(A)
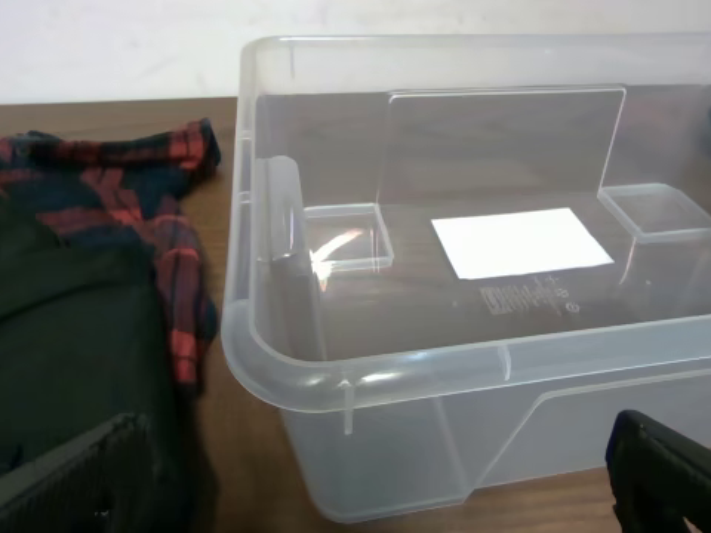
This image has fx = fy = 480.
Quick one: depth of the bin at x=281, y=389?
133 millimetres

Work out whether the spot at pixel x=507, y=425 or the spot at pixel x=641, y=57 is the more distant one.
The spot at pixel x=641, y=57

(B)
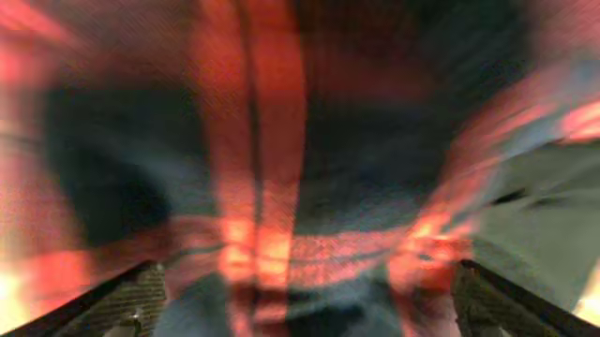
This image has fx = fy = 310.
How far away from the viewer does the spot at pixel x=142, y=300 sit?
82 millimetres

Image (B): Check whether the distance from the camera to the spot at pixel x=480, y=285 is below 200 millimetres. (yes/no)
Yes

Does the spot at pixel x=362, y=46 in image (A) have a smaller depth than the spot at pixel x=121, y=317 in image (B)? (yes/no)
No

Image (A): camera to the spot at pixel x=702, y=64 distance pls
328 millimetres

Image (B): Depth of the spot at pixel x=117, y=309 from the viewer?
71 millimetres

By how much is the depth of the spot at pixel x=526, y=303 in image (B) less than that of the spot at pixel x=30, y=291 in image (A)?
229 millimetres

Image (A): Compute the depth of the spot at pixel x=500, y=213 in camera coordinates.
391 millimetres

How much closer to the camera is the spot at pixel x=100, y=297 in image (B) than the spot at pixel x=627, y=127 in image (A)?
302 millimetres

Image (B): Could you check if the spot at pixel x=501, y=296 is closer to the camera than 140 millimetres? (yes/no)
Yes

